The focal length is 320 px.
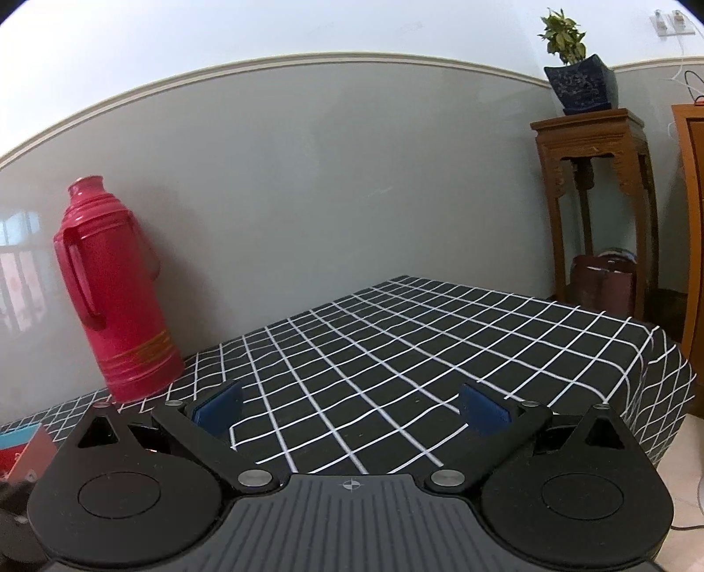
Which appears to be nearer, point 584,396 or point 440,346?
point 584,396

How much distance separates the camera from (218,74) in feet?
1.76

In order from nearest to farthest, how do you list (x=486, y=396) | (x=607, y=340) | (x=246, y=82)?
(x=486, y=396) < (x=607, y=340) < (x=246, y=82)

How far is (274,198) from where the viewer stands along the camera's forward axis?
63.1 cm

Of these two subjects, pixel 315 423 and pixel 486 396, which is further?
pixel 315 423

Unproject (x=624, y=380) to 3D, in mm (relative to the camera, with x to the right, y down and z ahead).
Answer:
(248, 70, 214)

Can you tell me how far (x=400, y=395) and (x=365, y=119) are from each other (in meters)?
0.63

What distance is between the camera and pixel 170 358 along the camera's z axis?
19.29 inches

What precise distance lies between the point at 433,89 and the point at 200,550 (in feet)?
3.17

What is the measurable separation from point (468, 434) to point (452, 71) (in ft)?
3.16

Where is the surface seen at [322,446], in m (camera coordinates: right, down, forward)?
(-0.025, 0.126, 0.270)

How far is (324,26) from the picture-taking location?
24.05 inches

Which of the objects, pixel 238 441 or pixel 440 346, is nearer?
pixel 238 441

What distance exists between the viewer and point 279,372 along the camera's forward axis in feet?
1.44

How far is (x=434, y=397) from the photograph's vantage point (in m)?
0.30

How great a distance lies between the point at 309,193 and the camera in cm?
65.8

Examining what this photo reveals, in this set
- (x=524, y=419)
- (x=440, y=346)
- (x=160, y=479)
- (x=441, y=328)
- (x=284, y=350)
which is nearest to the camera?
(x=160, y=479)

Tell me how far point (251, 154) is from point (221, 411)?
2.026ft

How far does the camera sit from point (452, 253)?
82.0cm

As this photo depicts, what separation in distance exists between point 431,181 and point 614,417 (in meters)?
0.79

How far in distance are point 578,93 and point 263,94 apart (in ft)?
2.81

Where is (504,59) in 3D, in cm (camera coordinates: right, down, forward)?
(55.5, -87.6, 84.1)

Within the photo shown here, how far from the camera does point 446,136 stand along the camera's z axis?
77.1 cm
